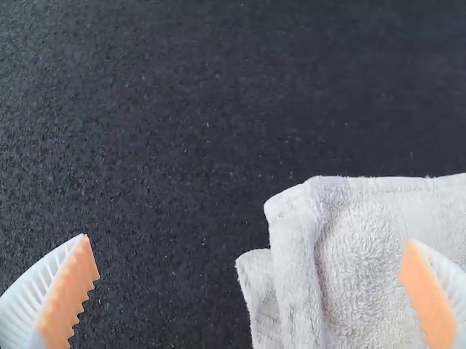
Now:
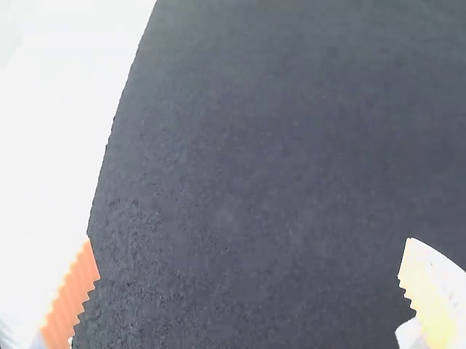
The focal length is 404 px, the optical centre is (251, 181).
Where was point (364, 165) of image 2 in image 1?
out of view
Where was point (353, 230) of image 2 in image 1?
[247, 60]
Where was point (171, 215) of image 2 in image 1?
[17, 66]
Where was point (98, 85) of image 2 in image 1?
out of view
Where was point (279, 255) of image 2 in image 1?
[137, 97]
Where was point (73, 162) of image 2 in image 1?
out of view
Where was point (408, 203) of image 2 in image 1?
[332, 30]
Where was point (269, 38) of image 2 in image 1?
out of view
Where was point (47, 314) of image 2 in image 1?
on the gripper
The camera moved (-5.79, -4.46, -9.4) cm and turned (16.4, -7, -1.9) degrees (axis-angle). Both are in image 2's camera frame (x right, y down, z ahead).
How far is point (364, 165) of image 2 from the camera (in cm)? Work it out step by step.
Match in image 1: out of view, so can't triangulate
Depth by eye ≈ 36.0 cm
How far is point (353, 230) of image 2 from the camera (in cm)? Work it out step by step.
Match in image 1: (247, 60)
Lens distortion: too large to triangulate
Depth by eye ≈ 32.2 cm
